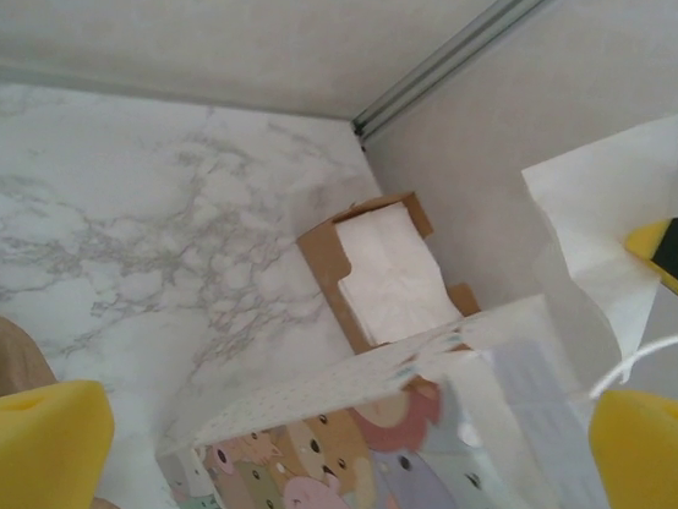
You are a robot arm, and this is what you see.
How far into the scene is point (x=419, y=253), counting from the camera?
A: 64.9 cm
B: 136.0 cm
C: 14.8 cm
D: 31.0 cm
A
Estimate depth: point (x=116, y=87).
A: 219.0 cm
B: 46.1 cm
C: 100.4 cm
B
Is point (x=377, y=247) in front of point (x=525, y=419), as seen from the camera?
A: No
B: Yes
A
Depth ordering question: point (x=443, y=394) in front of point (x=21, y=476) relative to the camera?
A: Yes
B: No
B
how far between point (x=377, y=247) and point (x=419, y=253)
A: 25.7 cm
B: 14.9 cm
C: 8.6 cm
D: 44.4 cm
C
